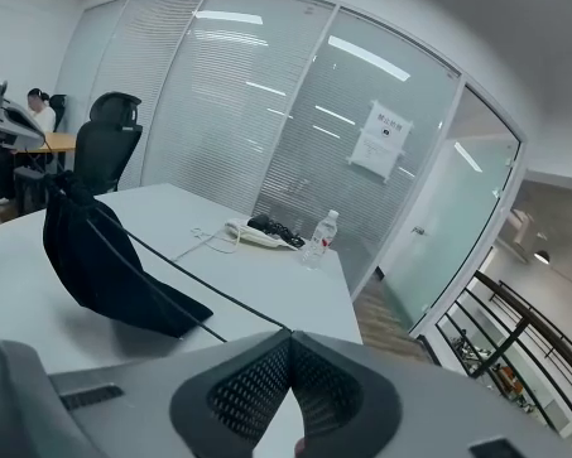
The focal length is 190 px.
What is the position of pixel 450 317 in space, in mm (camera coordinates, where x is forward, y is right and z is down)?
(1580, 1824, 964)

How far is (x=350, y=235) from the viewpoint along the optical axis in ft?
4.73

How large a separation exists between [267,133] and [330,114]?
0.46 meters

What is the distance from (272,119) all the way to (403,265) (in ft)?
7.54

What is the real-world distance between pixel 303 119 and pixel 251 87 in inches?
17.28

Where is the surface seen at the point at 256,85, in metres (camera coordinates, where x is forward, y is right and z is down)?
(1.181, -0.211, -1.018)

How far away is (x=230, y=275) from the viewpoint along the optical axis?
1.579 feet

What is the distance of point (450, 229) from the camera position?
1615 millimetres

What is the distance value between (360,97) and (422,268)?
1.87 metres

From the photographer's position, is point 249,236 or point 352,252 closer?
point 249,236

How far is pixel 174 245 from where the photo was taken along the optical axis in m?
0.51

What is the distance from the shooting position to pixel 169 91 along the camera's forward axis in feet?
4.05

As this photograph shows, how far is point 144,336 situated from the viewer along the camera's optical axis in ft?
0.80

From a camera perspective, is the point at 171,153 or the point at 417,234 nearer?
the point at 171,153

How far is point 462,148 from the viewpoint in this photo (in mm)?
1590

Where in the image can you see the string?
(191, 275)

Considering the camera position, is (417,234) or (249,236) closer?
(249,236)

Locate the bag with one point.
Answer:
(99, 256)

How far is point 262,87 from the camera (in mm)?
1184
